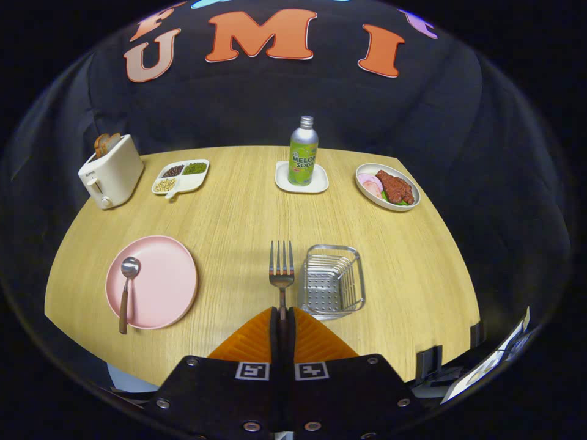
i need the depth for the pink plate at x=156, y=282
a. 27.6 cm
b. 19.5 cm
a. 27.6 cm
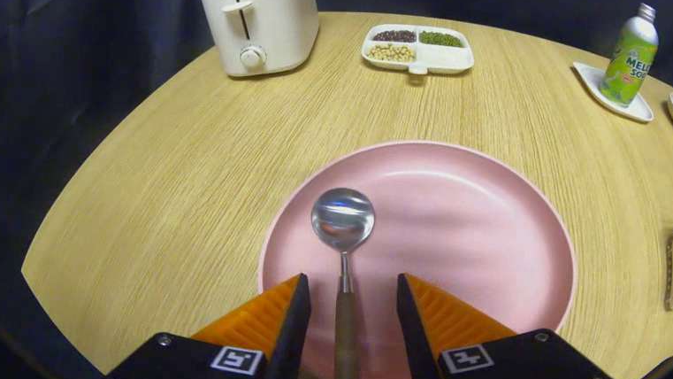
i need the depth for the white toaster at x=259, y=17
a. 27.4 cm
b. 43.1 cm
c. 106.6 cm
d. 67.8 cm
a. 27.4 cm
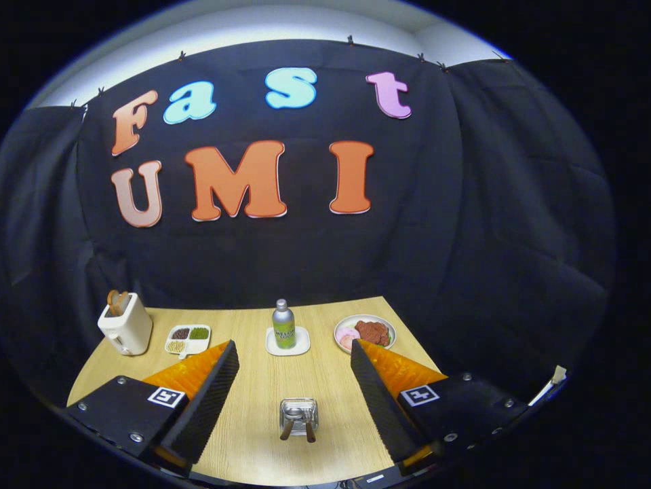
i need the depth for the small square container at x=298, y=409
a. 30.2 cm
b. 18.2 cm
a. 30.2 cm
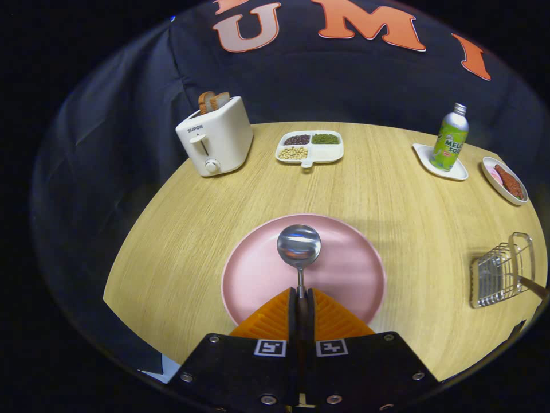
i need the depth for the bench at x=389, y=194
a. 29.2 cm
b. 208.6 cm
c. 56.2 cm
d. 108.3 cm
a. 29.2 cm
